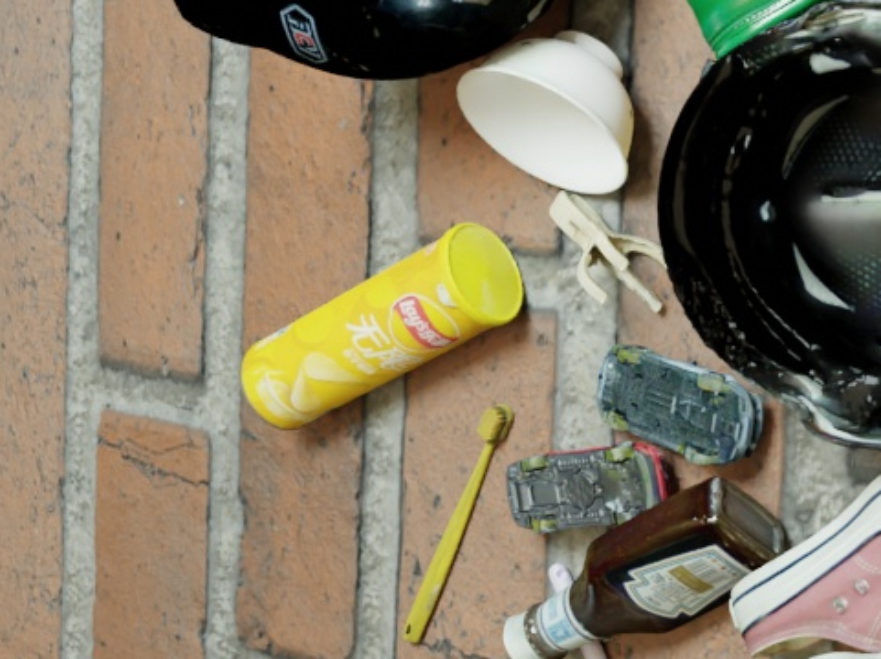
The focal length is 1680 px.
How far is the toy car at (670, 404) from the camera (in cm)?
103.2
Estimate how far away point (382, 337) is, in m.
1.11
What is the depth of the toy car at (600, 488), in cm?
106.4
